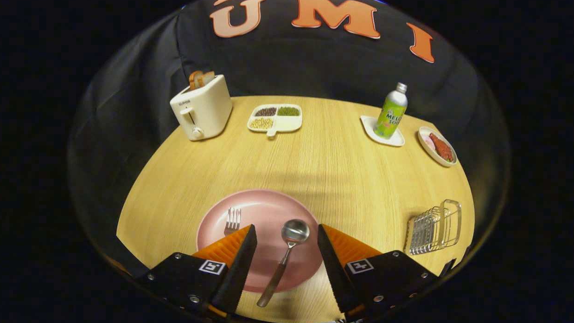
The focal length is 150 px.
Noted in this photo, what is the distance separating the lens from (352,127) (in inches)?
17.27

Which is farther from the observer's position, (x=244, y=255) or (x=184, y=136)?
(x=184, y=136)

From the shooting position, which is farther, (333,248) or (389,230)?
(389,230)

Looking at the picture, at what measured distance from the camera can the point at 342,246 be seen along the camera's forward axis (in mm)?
94

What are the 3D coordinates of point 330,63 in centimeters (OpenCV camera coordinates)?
(18.5, -48.0, 49.9)

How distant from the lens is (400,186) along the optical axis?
277 millimetres

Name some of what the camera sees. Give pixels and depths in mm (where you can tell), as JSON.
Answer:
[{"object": "cream toaster", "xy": [201, 109], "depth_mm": 326}, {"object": "pink plate", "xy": [265, 207], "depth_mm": 256}, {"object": "metal spoon", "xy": [287, 248], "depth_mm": 204}, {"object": "metal fork", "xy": [232, 220], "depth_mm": 237}, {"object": "wire cutlery holder", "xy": [433, 229]}, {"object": "green bottle", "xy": [392, 112], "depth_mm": 312}]

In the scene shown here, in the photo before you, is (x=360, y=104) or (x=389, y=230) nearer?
(x=389, y=230)

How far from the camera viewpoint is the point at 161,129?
0.663 meters

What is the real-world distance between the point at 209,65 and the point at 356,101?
2.657ft

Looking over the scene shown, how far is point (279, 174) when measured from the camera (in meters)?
0.323

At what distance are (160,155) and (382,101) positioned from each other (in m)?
0.946

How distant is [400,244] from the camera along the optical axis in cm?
18.6

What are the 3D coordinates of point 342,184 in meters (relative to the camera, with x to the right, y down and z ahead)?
(0.116, 0.055, 0.297)

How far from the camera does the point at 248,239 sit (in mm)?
114

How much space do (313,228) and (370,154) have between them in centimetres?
26.2

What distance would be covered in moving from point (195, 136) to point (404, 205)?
57.2 centimetres

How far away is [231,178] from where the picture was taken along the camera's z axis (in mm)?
315
